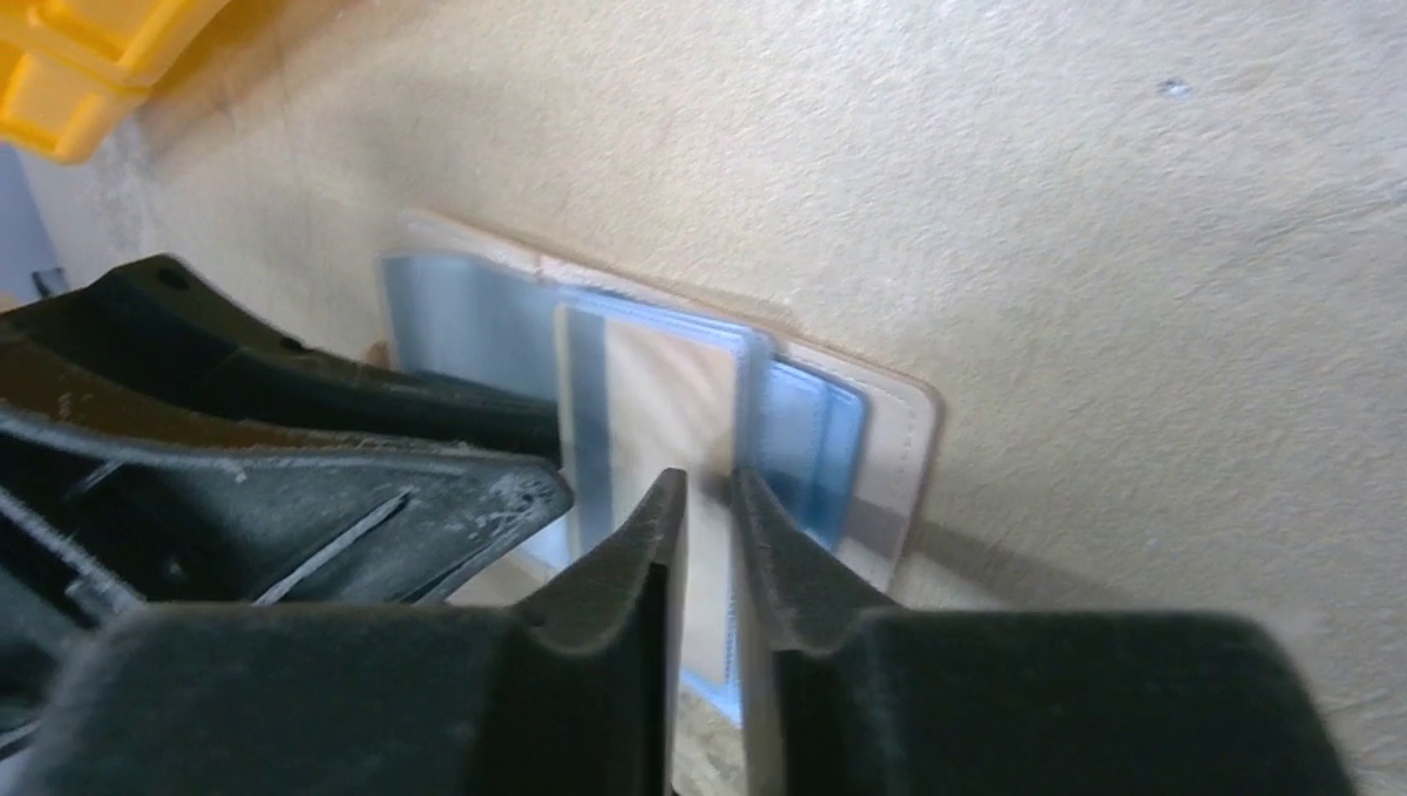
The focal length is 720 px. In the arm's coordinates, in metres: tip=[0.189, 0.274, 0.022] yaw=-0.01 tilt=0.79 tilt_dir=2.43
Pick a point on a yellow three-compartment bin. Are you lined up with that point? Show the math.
Yellow three-compartment bin: pixel (90, 50)
Going straight down, the gripper lands at: (744, 460)
Gap right in the picture ≈ -0.207 m
Gap up in the picture ≈ 0.086 m
Picture right, in the arm's axes = (cos(yaw), sin(yaw)) = (cos(-0.01), sin(-0.01)) = (1.000, -0.010)
Picture up, in the arm's axes = (-sin(yaw), cos(yaw)) = (0.010, 1.000)
Move = gap right · picture right + gap up · picture up = -0.207 · (1.000, -0.010) + 0.086 · (0.010, 1.000) = (-0.206, 0.088) m
New position = tip + move = (0.189, 0.274) + (-0.206, 0.088) = (-0.017, 0.362) m
Distance to move = √((-0.206)² + 0.088²) = 0.224 m
Lined up (within 0.02 m)? 0.224 ≥ 0.02, so no
